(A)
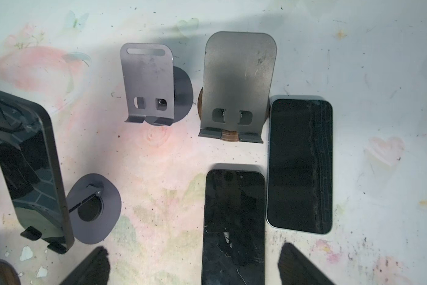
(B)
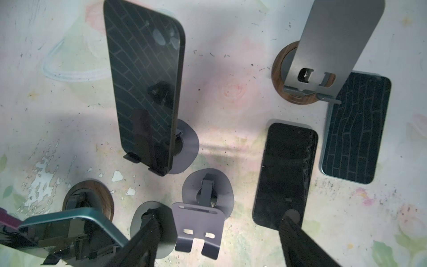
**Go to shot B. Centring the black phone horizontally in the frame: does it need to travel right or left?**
left

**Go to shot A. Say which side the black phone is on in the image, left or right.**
left

